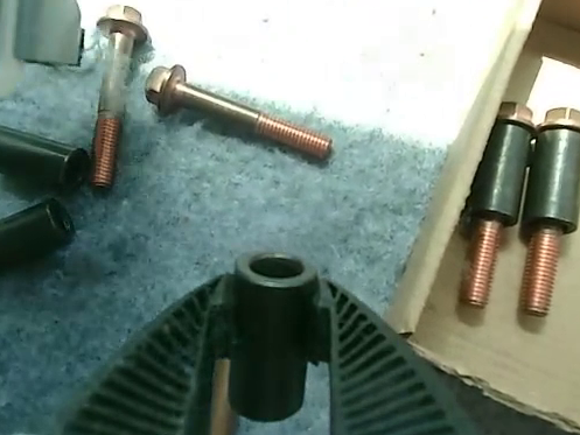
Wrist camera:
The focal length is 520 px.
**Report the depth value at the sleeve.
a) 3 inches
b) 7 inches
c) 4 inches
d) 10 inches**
c

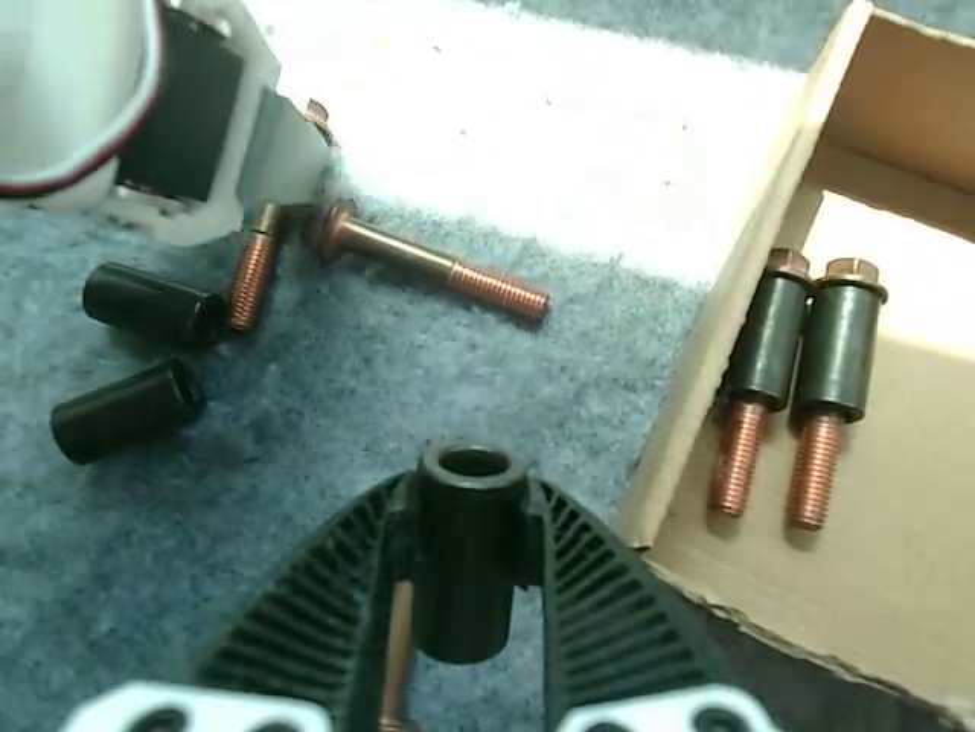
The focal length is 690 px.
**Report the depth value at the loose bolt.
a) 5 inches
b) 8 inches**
b

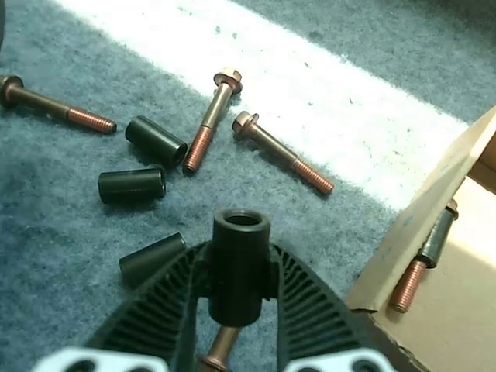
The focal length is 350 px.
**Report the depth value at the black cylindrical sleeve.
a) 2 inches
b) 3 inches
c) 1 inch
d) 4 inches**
d

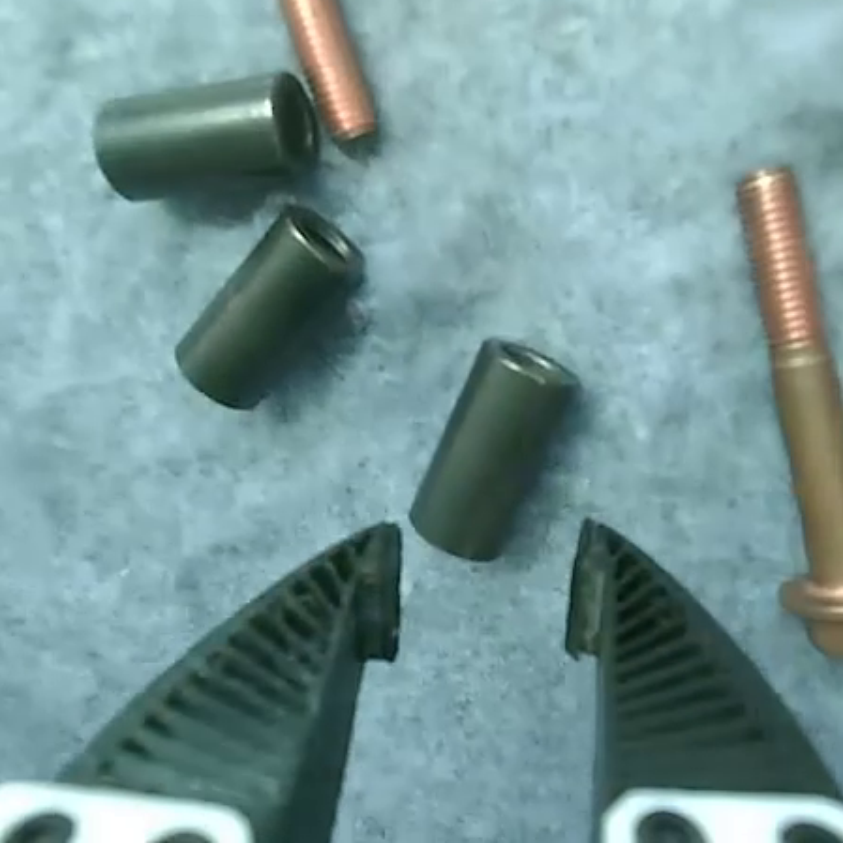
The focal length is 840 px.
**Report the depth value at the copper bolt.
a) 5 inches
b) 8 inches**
a

